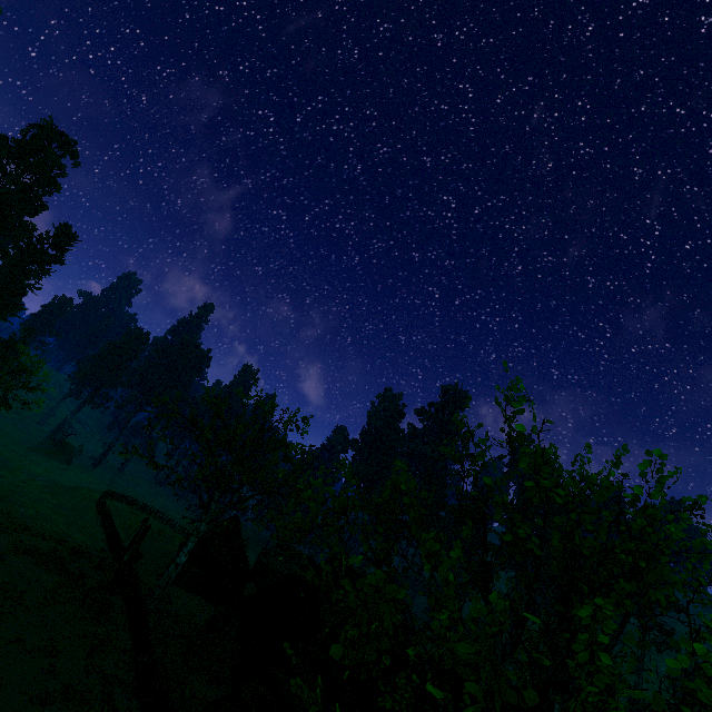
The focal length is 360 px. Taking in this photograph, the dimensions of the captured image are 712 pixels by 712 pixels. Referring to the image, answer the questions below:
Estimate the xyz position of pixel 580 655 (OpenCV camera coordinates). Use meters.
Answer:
(2.48, 3.31, 3.94)

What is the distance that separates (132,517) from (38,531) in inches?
1020

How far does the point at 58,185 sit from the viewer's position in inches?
2279

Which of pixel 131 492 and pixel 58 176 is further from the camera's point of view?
pixel 131 492

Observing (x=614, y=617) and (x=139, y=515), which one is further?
(x=139, y=515)

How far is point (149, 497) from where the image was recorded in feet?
252

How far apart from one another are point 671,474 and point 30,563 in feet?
106

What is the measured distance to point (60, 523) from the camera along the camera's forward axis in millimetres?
32000

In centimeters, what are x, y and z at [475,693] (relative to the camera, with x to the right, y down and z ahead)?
(111, 315, 332)

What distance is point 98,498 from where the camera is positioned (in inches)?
1773

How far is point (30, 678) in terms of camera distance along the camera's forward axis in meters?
15.0

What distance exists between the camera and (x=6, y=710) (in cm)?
1302

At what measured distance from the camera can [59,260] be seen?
61.7 metres

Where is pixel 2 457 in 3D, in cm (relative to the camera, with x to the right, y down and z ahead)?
(-4539, 1308, 4575)

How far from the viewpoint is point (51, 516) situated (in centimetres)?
3238

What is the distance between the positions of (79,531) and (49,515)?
9.54ft

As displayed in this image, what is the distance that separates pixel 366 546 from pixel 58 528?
121 feet

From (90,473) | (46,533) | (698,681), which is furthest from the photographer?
(90,473)

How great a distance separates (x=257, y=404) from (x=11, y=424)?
7853 centimetres

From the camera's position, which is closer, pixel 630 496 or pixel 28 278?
pixel 630 496

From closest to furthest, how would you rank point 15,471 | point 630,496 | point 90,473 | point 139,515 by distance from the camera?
point 630,496
point 15,471
point 139,515
point 90,473

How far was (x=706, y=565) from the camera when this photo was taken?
27.0 ft

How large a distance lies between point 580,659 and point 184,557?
26.4 m
